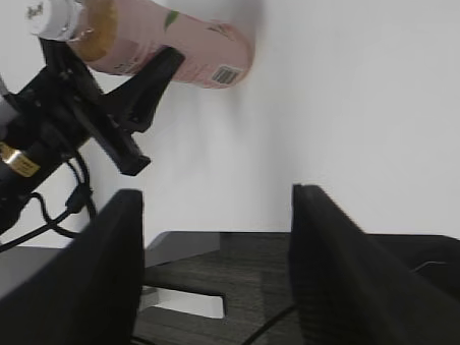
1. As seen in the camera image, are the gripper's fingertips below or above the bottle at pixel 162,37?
In the camera image, the gripper's fingertips are below the bottle at pixel 162,37.
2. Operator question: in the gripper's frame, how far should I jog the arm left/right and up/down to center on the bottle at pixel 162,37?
It's 3.7 cm to the left and 2.8 cm down in the gripper's frame.
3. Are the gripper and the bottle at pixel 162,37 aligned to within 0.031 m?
No.
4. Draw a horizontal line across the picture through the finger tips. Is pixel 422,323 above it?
No.
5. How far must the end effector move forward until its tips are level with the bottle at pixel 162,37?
Close to 27.5 cm.
